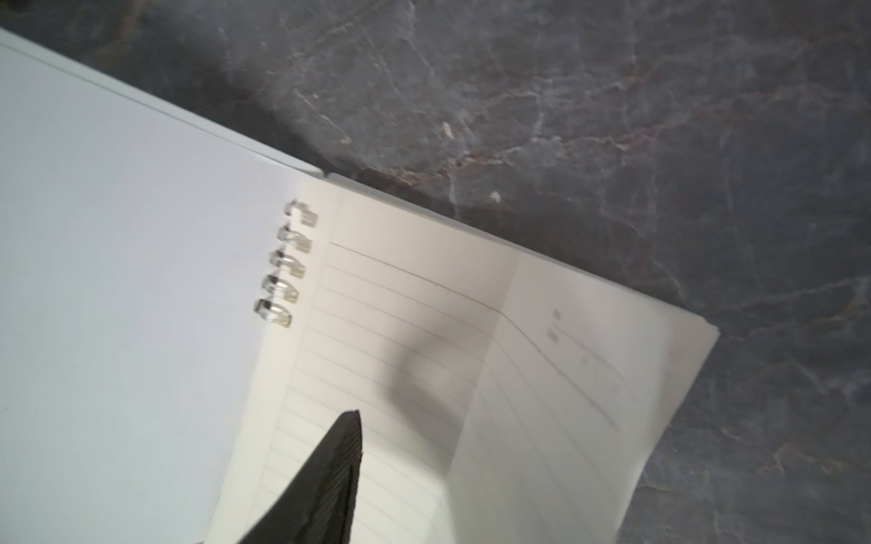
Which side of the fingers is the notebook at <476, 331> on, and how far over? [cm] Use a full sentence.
Centering the tool tip on the notebook at <476, 331> calls for a sideways translation of 1.7 cm right.

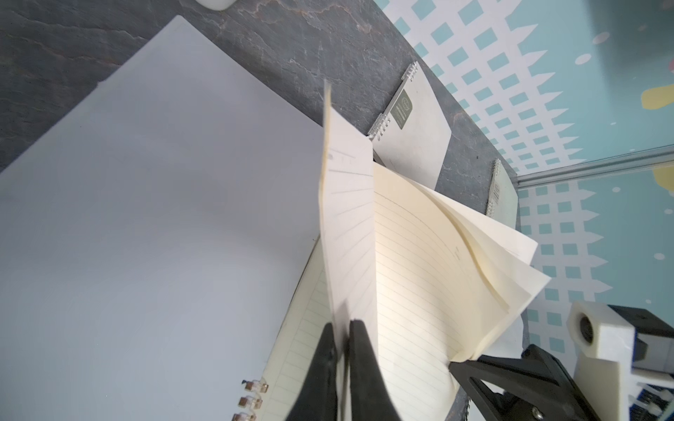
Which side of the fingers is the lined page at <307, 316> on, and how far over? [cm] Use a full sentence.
Centering the tool tip on the lined page at <307, 316> calls for a sideways translation of 3.1 cm left.

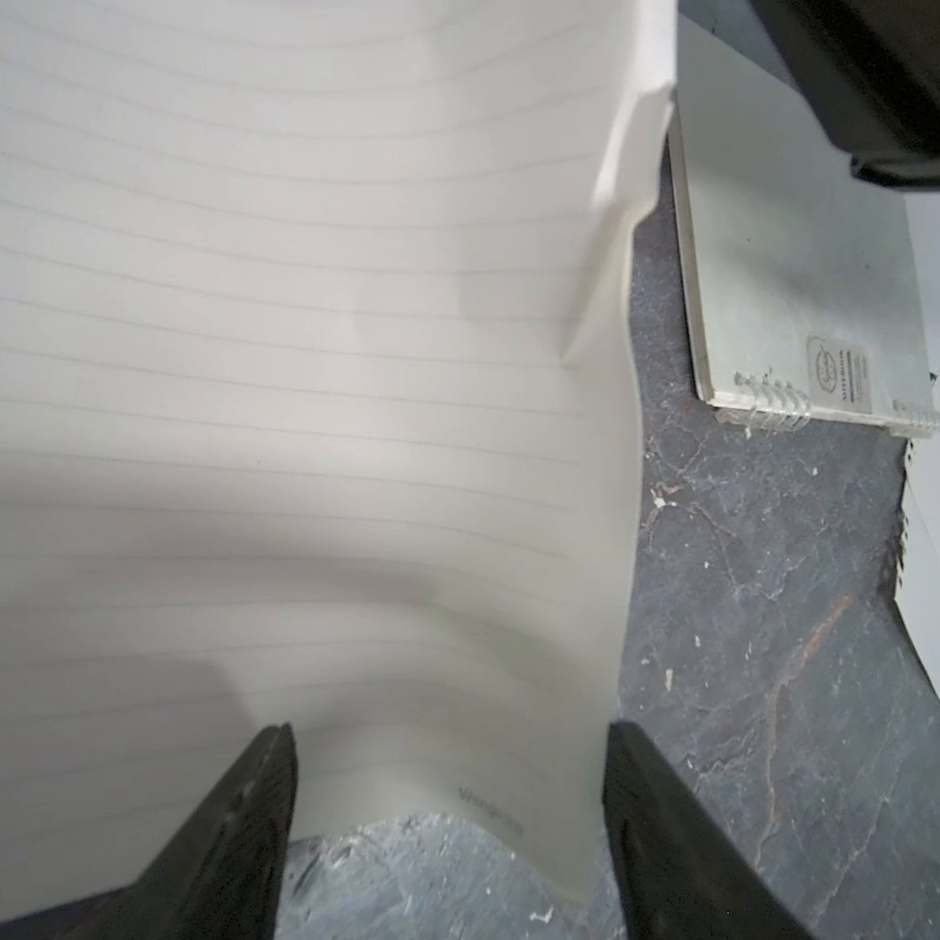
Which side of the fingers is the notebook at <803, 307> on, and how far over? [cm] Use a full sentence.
Centering the tool tip on the notebook at <803, 307> calls for a sideways translation of 16.3 cm right.

